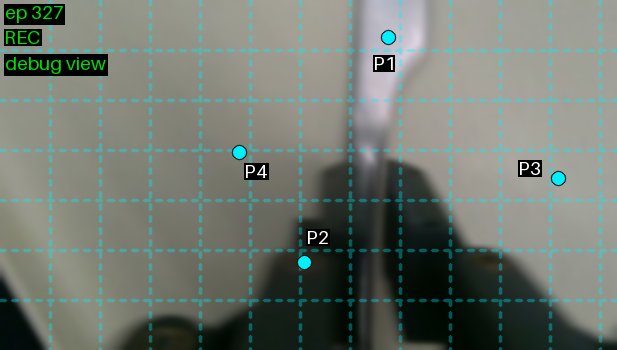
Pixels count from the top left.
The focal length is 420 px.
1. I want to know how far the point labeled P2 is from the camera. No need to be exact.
7 centimetres
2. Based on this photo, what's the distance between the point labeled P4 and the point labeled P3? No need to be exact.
10 centimetres
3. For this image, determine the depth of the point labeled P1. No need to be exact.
13 centimetres
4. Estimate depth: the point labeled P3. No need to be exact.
12 centimetres
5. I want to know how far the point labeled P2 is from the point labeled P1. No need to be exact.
9 centimetres
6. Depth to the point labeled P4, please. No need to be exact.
14 centimetres
